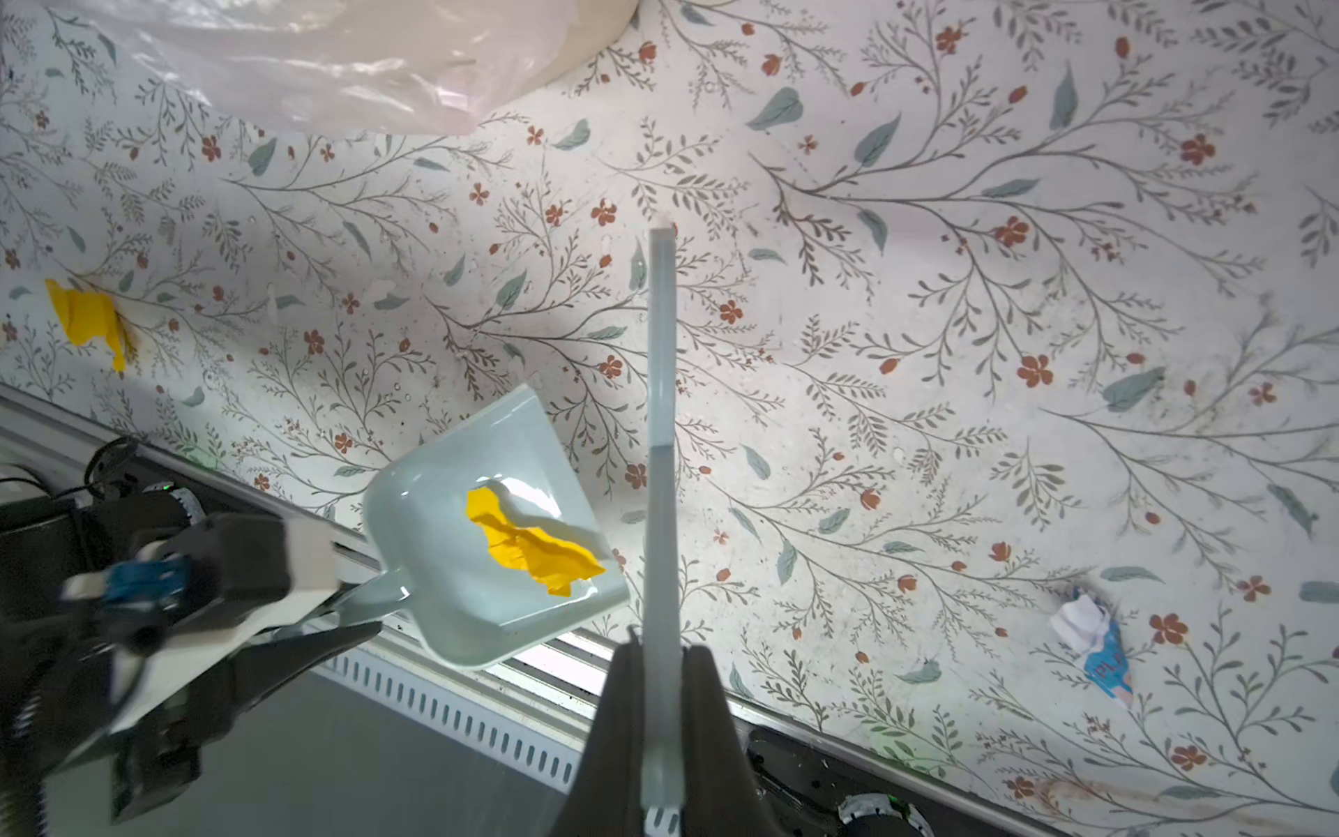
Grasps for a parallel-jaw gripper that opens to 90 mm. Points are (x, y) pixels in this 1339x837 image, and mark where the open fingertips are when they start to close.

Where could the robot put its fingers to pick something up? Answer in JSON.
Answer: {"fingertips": [[1047, 656], [1127, 608]]}

